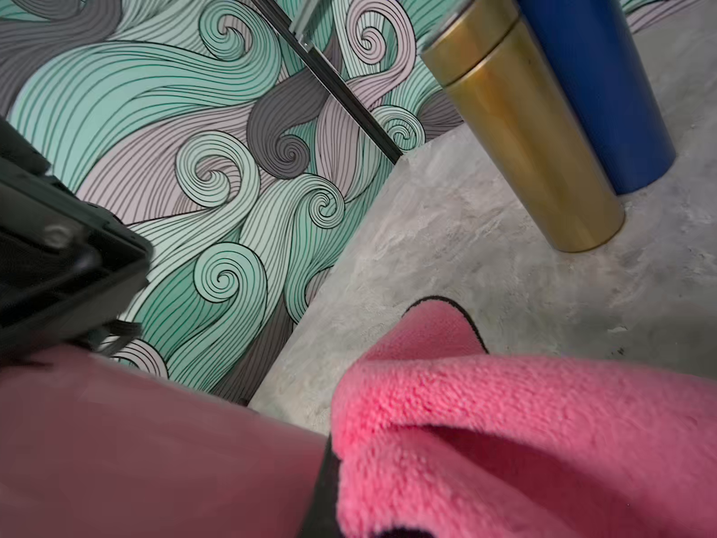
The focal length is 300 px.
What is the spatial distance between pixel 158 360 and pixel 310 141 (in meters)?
0.593

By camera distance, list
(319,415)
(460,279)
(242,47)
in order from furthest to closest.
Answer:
(242,47) > (319,415) > (460,279)

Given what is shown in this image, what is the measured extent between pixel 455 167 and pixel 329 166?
36.5 cm

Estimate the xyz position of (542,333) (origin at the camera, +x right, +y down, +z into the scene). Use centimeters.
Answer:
(16.5, 5.3, 27.5)

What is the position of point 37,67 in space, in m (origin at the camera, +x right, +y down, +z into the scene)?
(-0.556, -0.326, 0.509)

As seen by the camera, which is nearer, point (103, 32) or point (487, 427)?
point (487, 427)

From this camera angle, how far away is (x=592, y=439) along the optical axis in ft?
0.200

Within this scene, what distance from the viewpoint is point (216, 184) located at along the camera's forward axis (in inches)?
26.46

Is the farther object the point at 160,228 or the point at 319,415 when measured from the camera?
the point at 160,228

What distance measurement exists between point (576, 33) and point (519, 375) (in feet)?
0.871

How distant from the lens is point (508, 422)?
0.210 ft

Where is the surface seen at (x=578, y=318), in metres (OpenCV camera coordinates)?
(0.186, 0.039, 0.260)

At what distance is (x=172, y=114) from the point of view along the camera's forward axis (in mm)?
622

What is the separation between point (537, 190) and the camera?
0.264m

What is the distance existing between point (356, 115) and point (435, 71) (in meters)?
0.673

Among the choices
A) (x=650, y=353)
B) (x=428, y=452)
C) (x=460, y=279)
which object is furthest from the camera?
(x=460, y=279)

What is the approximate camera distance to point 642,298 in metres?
0.234

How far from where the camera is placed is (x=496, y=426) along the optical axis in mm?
65

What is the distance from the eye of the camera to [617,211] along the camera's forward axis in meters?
0.269

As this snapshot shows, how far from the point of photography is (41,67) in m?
0.510

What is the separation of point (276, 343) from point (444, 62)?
0.675m

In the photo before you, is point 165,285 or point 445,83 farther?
point 165,285

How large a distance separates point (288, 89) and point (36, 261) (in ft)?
2.617
